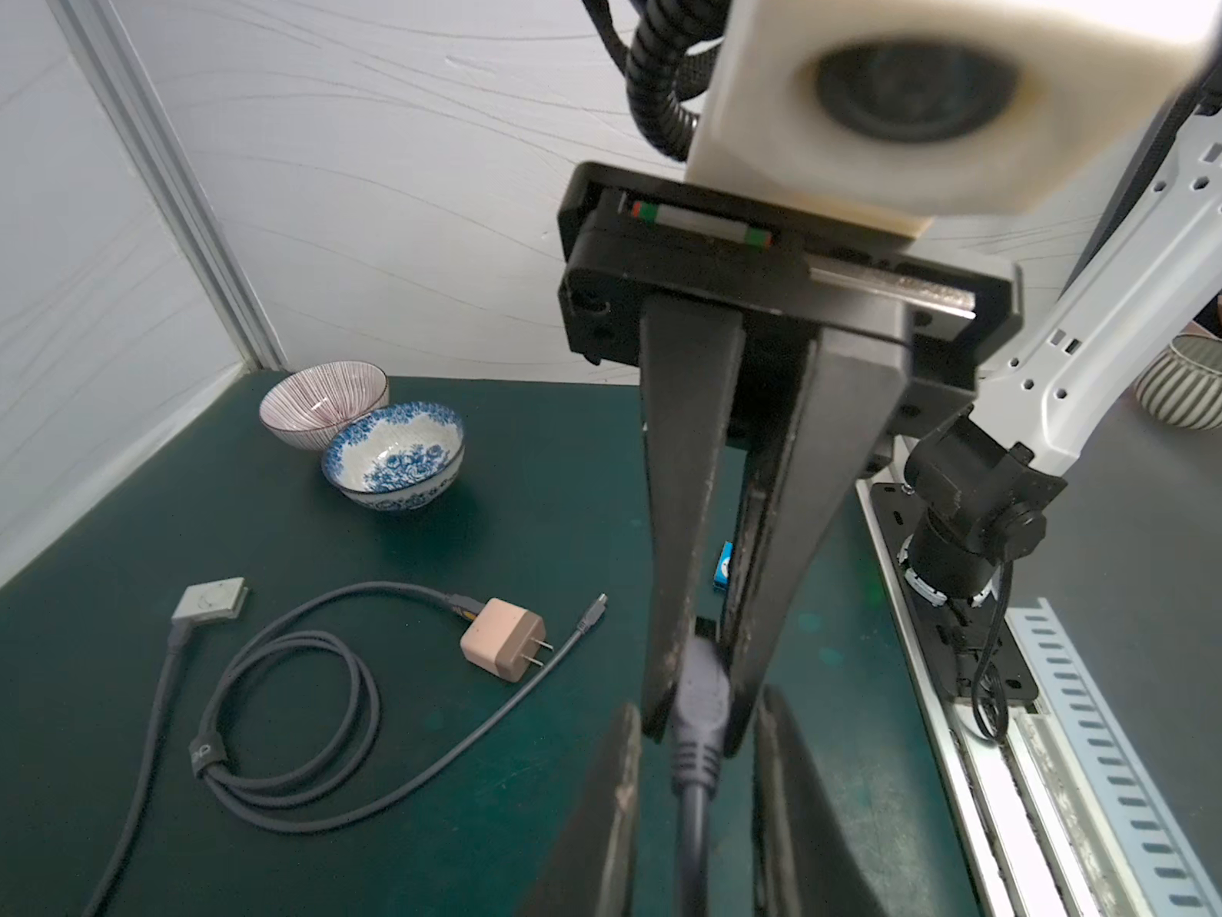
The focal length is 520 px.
Operator: The plug at 501,642: how wide?
[1] 8.0 centimeters
[2] 5.0 centimeters
[3] 3.1 centimeters
Robot: 2
Operator: dist the plug at 501,642 to the striped pink bowl at 311,406?
[1] 22.3 centimeters
[2] 87.3 centimeters
[3] 55.4 centimeters
[4] 35.2 centimeters
Robot: 4
Operator: Which of the two, the plug at 501,642 or the blue-patterned bowl at 393,457, is further from the camera?
[1] the blue-patterned bowl
[2] the plug
Robot: 1
